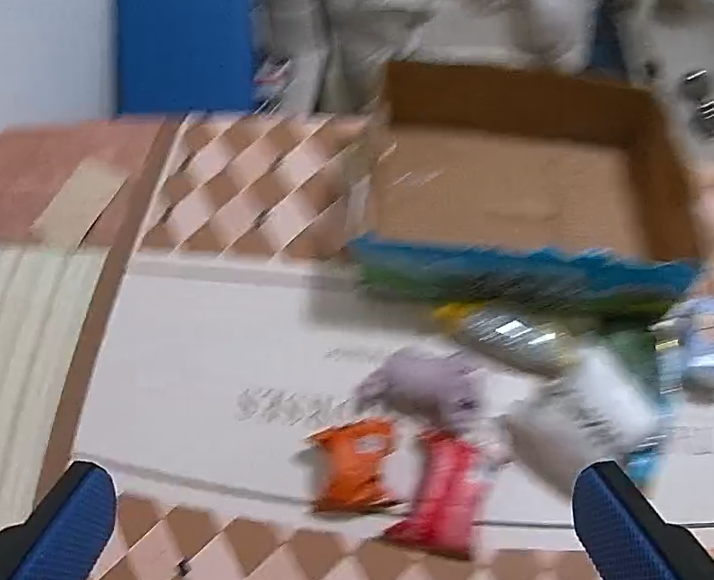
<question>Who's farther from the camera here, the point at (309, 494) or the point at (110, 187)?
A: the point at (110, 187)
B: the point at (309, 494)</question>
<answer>A</answer>
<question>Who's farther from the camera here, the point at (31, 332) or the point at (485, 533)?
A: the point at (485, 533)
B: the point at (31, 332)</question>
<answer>B</answer>
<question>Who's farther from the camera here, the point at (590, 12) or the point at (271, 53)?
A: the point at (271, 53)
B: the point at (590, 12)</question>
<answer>A</answer>
